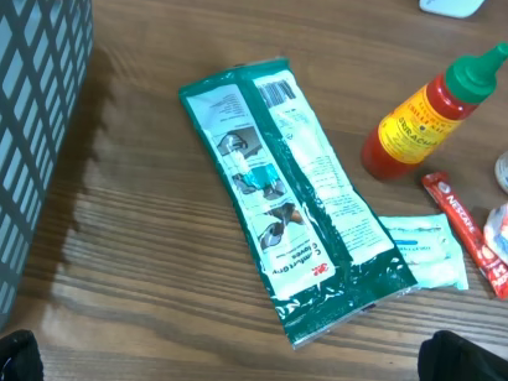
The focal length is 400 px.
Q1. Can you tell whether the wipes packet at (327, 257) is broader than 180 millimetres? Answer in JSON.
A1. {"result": false}

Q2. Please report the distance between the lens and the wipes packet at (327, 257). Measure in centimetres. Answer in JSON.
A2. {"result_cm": 37.8}

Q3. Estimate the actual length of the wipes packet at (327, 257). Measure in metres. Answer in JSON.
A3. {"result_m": 0.294}

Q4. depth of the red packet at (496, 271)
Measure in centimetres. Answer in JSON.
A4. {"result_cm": 43.0}

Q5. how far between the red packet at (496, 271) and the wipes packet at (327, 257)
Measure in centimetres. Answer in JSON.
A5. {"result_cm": 20.2}

